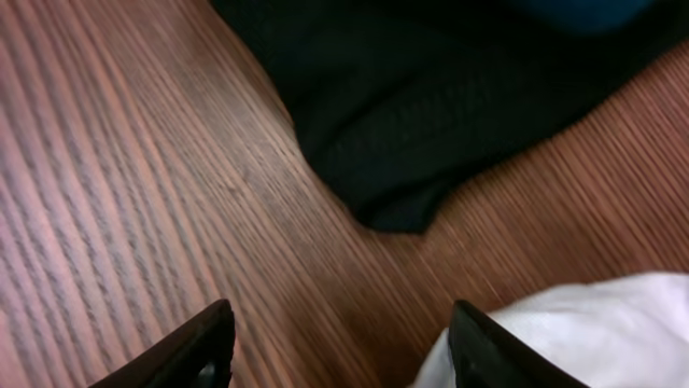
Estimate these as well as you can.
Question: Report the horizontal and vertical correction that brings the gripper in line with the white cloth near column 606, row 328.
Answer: right 85 mm, down 16 mm

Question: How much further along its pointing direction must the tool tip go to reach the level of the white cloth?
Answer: roughly 11 mm

